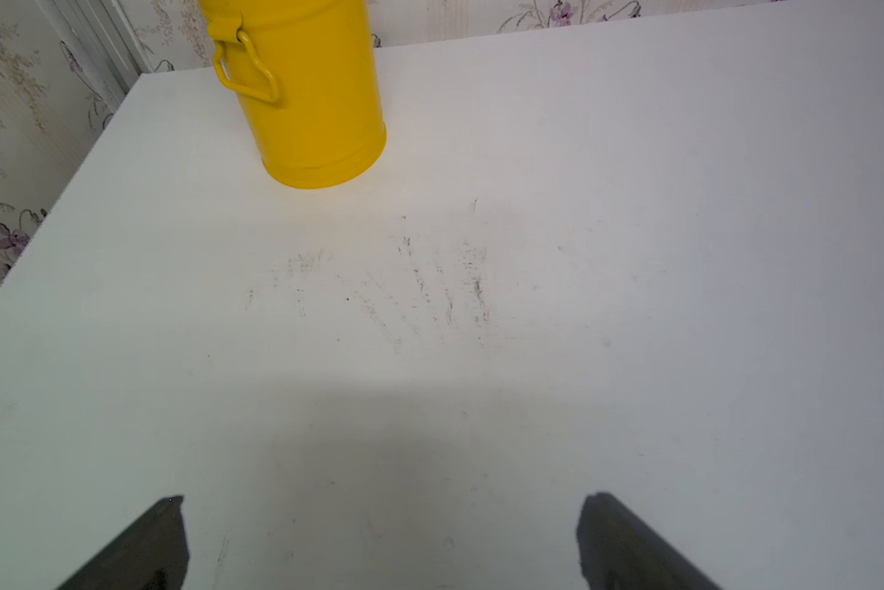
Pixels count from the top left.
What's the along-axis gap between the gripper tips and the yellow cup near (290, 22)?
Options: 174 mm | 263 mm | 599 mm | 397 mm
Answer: 174 mm
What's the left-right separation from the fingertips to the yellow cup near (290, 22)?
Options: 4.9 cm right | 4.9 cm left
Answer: 4.9 cm left
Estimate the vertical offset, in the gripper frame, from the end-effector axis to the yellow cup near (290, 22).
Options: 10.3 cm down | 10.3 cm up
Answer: 10.3 cm up
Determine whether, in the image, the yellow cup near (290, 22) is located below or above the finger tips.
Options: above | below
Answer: above
